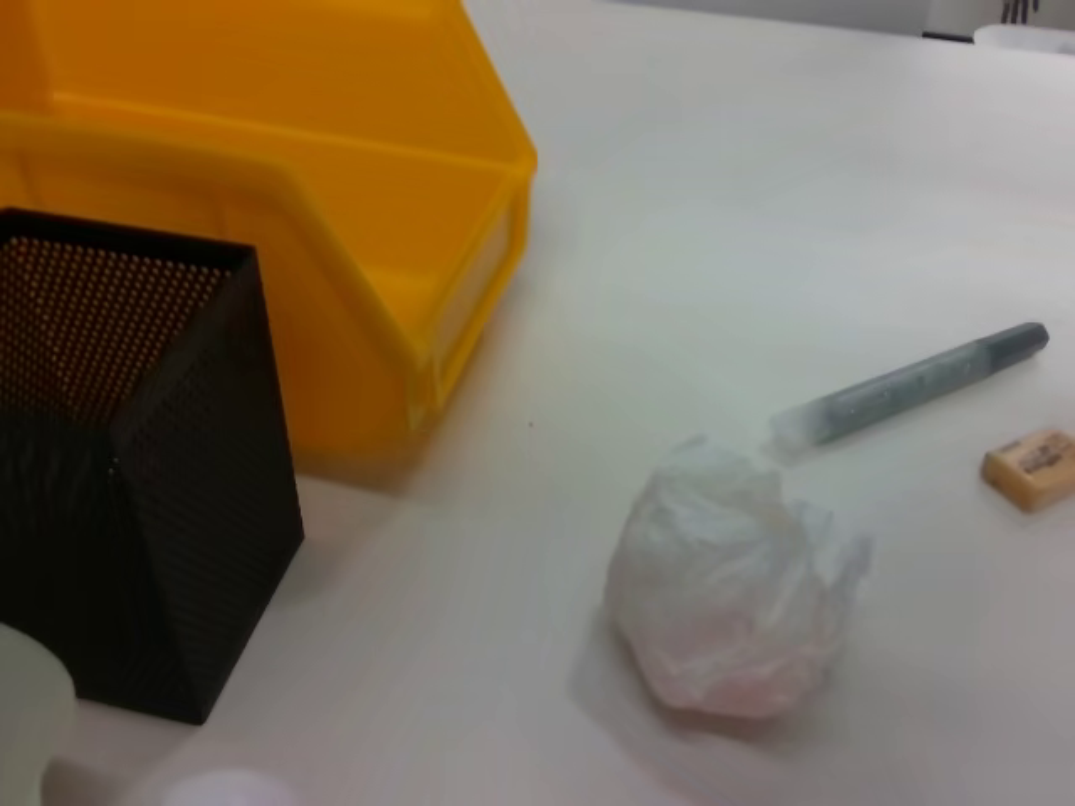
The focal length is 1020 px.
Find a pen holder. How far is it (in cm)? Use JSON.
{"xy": [152, 524], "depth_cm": 22.8}
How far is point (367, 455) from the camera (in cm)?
35.9
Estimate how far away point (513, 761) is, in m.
0.27
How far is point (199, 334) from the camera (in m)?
0.23
